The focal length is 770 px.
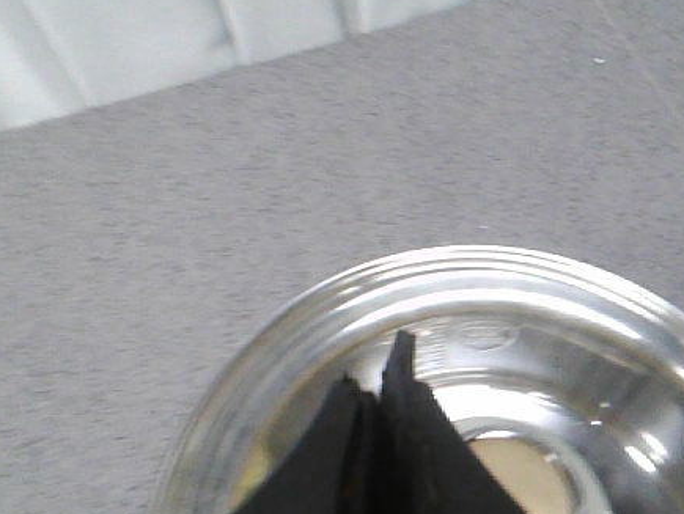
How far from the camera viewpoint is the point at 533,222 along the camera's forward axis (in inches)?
19.27

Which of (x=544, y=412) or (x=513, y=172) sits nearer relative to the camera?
(x=544, y=412)

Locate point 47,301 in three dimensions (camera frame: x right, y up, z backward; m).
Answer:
(-0.186, -0.028, -0.505)

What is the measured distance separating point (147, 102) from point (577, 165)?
0.32m

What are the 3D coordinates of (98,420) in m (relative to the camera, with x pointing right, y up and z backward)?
(-0.140, -0.094, -0.456)

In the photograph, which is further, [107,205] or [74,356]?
[107,205]

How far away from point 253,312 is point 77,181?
0.17 m

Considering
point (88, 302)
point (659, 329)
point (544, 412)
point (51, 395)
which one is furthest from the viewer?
point (88, 302)

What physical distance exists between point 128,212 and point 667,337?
1.209 ft

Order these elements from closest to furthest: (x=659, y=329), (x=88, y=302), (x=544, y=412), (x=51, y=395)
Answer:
(x=659, y=329), (x=544, y=412), (x=51, y=395), (x=88, y=302)

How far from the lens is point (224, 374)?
303 mm

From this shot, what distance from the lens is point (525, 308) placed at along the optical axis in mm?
318

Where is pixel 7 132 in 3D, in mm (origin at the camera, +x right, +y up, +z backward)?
(-245, 91, -588)

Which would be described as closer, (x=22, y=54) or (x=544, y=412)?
(x=544, y=412)

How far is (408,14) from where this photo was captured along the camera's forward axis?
60.0 centimetres

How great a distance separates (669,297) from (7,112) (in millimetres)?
471

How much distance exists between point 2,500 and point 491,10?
0.47m

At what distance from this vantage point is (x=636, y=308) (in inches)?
11.75

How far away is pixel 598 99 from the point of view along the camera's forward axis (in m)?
0.54

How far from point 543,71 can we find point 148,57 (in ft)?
0.93

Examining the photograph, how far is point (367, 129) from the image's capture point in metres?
0.55

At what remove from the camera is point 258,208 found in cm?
52.3

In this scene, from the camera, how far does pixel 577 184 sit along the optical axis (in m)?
0.50
